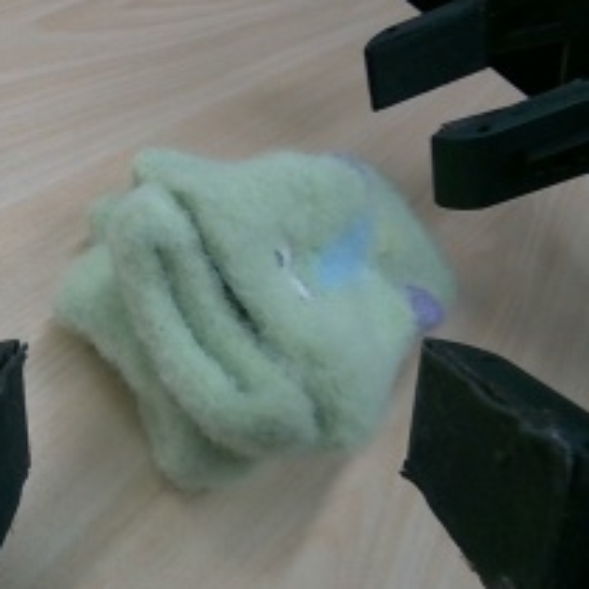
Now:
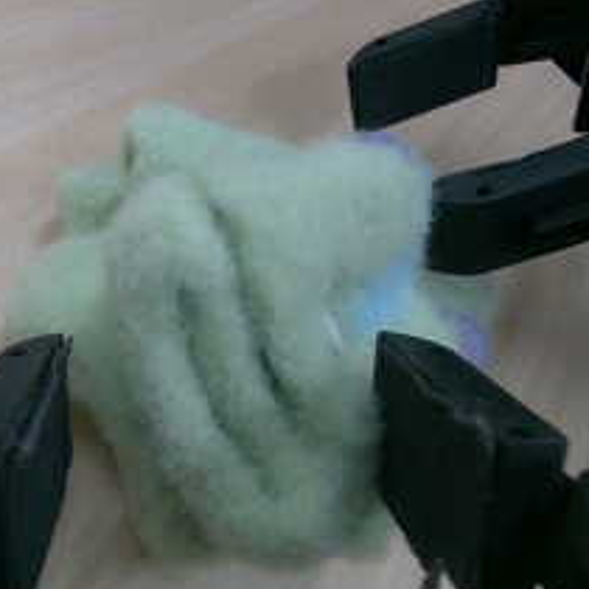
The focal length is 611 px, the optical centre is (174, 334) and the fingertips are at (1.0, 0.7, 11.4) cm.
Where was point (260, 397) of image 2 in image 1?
[228, 323]
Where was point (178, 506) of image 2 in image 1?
[193, 428]
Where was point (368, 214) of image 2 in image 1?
[304, 195]
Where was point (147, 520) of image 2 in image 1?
[166, 449]
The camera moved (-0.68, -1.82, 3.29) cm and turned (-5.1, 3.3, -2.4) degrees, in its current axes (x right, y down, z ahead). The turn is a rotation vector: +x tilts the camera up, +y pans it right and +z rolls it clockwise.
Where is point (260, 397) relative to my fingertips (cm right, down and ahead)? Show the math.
Match in image 1: (228, 323)
Lens distortion: small
With the camera's turn undone = (228, 323) rotated by (5.1, -3.3, 2.4) degrees = (194, 270)
Shift in y = 270 - 397 = -127 px
Pixels from centre = 270 - 334 = -64 px
Depth = (focal length * move down - pixels from centre * move ahead) / shift = (611 * (-1.82) - (-64) * 3.29) / (-127) = (-1112.02 - (-210.56)) / (-127) = -901.46 / (-127) = 7.1 cm
Right of the camera = (x - centre x) * depth / focal length = (260 - 174) * 7.1 / 611 = 1.0 cm
Down from the camera = (y - centre y) * depth / focal length = (397 - 334) * 7.1 / 611 = 0.7 cm
Offset = (right, down, depth) - fingertips = (1.0, 0.7, 7.1) - (1.0, 0.7, 11.4) = (0.0, 0.0, -4.3) cm
Between the fingers? maybe
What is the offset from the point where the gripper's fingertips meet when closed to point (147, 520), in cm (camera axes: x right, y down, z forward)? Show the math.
Match in image 1: (166, 449)
Lens distortion: small
With the camera's turn undone = (166, 449) rotated by (5.1, -3.3, 2.4) degrees = (127, 393)
Shift in y = 393 - 520 = -127 px
Pixels from centre = 393 - 334 = 59 px
Depth = (focal length * move down - pixels from centre * move ahead) / shift = (611 * (-1.82) - 59 * 3.29) / (-127) = (-1112.02 - 194.11) / (-127) = -1306.13 / (-127) = 10.3 cm
Right of the camera = (x - centre x) * depth / focal length = (147 - 174) * 10.3 / 611 = -0.5 cm
Down from the camera = (y - centre y) * depth / focal length = (520 - 334) * 10.3 / 611 = 3.1 cm
Offset = (right, down, depth) - fingertips = (-0.5, 3.1, 10.3) - (1.0, 0.7, 11.4) = (-1.5, 2.4, -1.1) cm
Between the fingers? no
